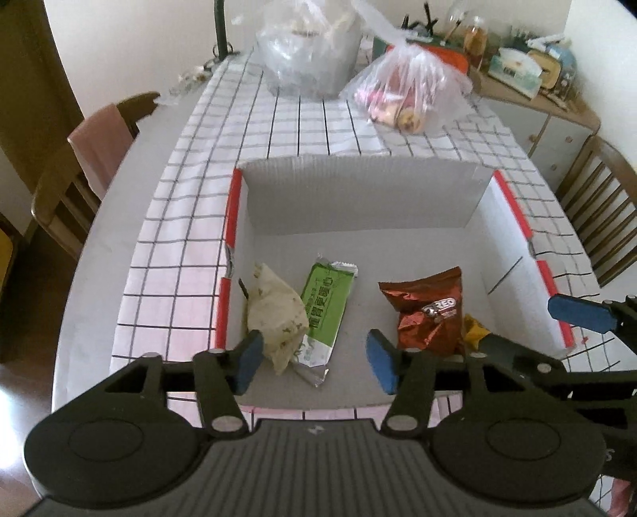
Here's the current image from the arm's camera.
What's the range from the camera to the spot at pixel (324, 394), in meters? 0.25 m
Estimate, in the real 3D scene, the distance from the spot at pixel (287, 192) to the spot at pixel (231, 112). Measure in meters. 0.34 m
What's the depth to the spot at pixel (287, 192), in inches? 12 in
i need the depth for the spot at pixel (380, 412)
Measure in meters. 0.24 m
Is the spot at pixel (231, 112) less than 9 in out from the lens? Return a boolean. False
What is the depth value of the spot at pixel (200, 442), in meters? 0.05 m
